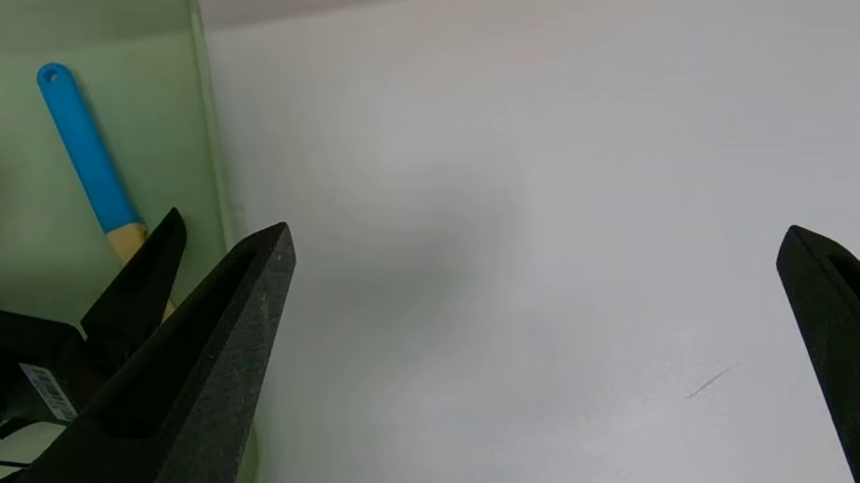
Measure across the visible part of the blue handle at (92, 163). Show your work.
Physical size ≈ 7.9 cm
Opposite edges: (47, 65), (122, 226)
Apparent size = √((122 − 47)² + (226 − 65)²) = 178 px
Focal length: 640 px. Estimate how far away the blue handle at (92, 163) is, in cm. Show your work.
Depth = focal length × physical size / apparent size = 640 × 7.9 / 178 = 28.4 cm
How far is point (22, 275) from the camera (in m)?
0.281
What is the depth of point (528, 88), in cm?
30.5
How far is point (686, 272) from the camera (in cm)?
29.7
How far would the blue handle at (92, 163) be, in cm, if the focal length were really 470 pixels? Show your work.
Depth = focal length × physical size / apparent size = 470 × 7.9 / 178 = 20.9 cm
